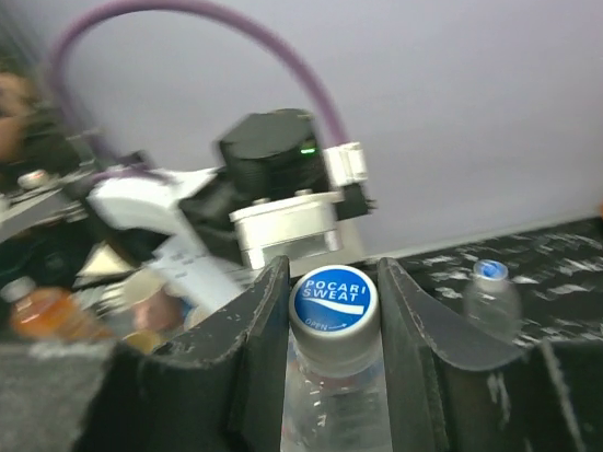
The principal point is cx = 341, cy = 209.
Could you estimate the x, y, z coordinates of the bottle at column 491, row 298 relative to the camera? I'd like them in millimeters, and the axes are x right, y down, z forward. -> (178, 105, 505)
